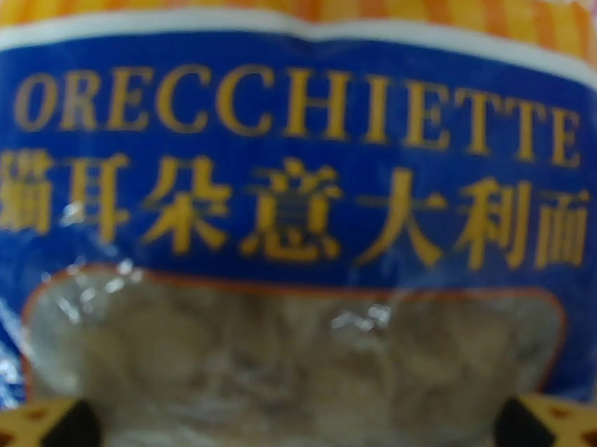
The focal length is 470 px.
Distance from the end of the fingers to the blue orecchiette bag at pixel 297,184, please. 54 millimeters.
